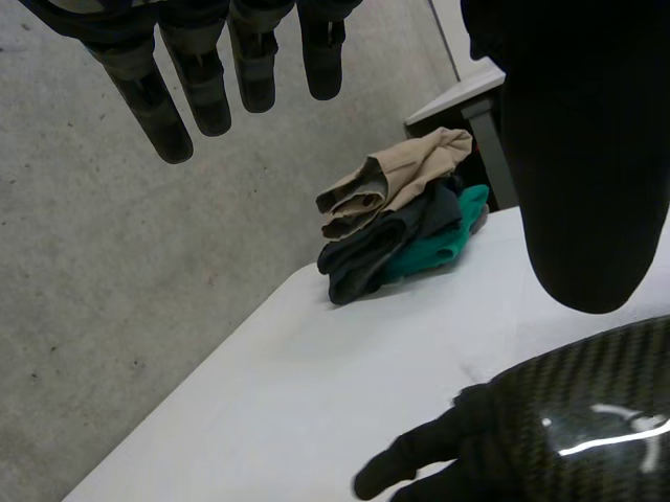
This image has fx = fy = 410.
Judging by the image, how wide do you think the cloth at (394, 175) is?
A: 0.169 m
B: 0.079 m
B
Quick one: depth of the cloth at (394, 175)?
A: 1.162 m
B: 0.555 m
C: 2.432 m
B
